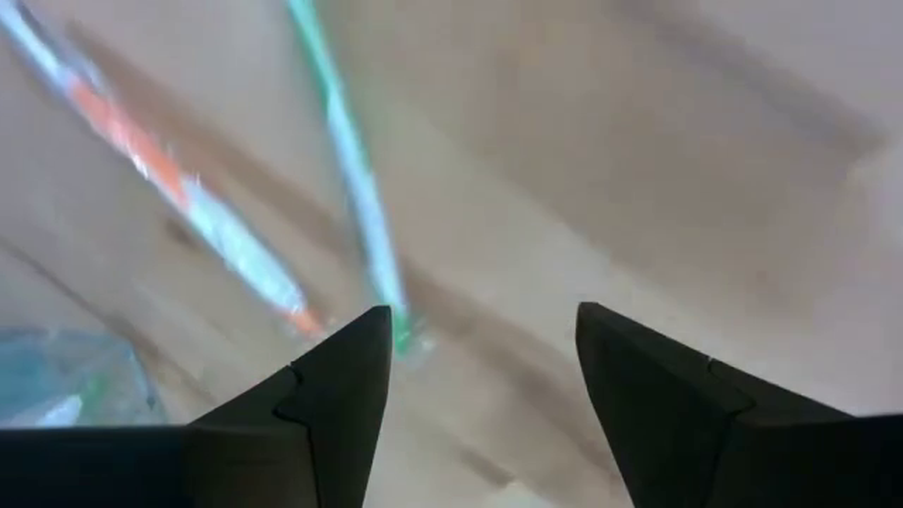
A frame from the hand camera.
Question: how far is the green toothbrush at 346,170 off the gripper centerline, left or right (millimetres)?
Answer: left: 43

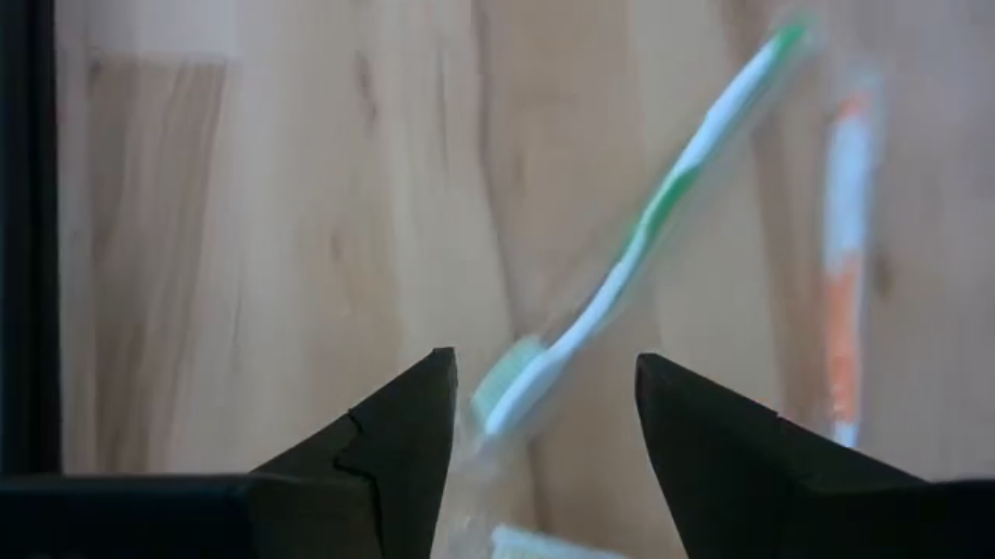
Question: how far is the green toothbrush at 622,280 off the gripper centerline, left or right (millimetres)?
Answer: right: 31

